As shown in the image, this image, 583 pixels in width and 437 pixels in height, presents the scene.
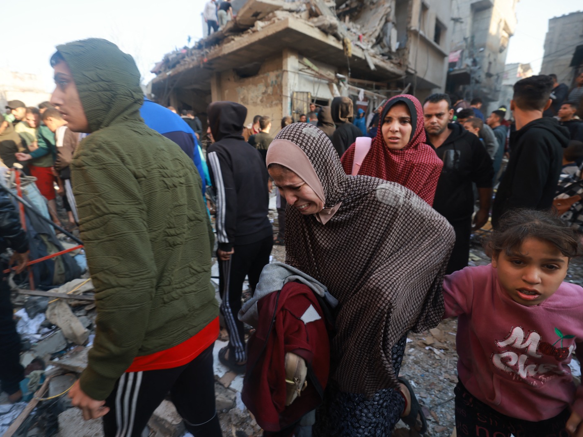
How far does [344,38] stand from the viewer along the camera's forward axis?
9.30 metres

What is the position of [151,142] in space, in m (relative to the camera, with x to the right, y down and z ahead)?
(-0.58, -0.32, 1.13)

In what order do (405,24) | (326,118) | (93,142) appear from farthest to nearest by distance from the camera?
(405,24), (326,118), (93,142)

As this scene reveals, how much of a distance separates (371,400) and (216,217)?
156 cm

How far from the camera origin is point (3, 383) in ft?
6.80

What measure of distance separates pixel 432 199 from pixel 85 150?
6.85ft

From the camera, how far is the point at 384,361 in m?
1.18

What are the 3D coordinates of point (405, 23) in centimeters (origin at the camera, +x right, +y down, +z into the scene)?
(546, -939, 1357)

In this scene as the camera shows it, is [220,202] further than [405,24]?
No

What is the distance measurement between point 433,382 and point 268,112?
31.1 ft

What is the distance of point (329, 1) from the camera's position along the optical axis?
996 cm

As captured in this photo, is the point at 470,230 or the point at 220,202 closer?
the point at 220,202

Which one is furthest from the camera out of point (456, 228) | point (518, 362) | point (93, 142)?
point (456, 228)

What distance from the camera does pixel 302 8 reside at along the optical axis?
8666mm

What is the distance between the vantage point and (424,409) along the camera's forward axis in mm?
2148

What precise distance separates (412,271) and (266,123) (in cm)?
502

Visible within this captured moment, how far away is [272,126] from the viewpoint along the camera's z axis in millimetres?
10134

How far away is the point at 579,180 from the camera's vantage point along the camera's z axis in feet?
12.1

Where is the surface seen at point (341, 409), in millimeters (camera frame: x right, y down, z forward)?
(238, 932, 1362)

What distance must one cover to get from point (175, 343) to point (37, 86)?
32580 mm

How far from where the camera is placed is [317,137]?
127 centimetres

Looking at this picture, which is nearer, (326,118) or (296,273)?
(296,273)

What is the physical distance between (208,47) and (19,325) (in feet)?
35.1
